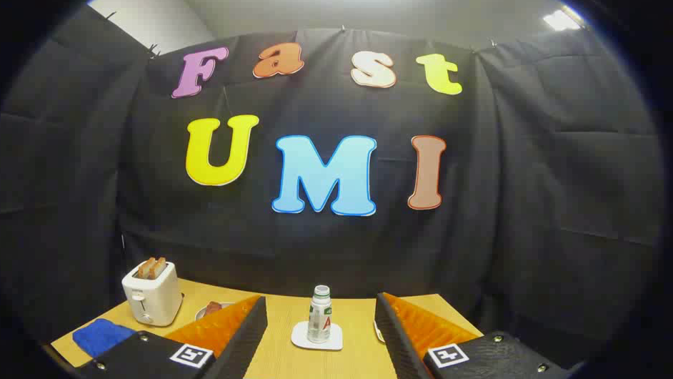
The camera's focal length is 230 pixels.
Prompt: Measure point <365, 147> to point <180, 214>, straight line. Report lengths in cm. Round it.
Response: 77 centimeters

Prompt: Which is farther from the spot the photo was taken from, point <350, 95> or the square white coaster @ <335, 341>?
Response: Point <350, 95>

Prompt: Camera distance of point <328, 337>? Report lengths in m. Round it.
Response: 0.51 meters

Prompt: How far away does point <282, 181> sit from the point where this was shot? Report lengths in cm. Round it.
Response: 80 centimeters

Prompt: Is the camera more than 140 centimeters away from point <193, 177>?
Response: No

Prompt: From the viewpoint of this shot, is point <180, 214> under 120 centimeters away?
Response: Yes

